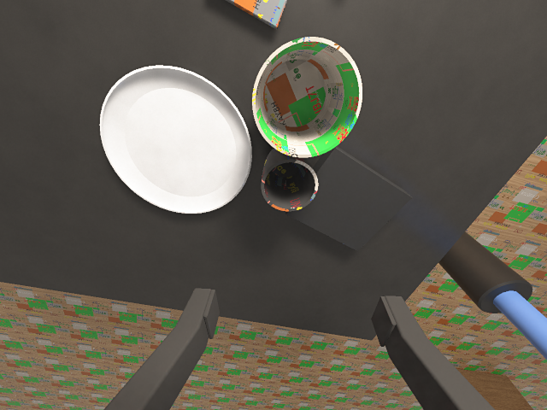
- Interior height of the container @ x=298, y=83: 0.095 meters
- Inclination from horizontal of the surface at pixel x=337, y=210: 0°
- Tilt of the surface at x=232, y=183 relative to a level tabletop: 21°
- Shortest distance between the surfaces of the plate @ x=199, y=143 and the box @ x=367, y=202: 0.069 meters
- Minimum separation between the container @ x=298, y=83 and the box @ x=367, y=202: 0.034 meters
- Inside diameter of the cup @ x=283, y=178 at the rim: 0.051 meters
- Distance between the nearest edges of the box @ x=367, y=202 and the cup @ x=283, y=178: 0.010 meters
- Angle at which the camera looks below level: 60°
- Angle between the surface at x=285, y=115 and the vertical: 90°
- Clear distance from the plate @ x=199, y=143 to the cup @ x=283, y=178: 0.018 meters
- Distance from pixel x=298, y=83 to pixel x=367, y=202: 0.173 meters
